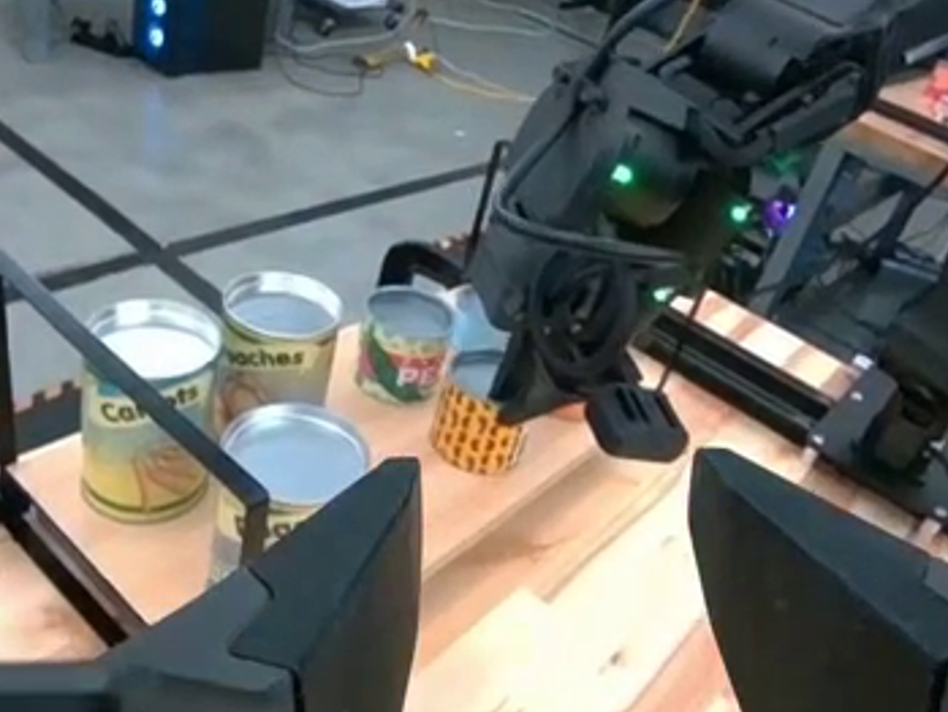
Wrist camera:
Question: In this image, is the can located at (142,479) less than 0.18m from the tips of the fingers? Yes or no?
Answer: No.

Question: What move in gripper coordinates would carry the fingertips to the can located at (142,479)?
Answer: Left 0.184m, down 0.170m and forward 0.308m.

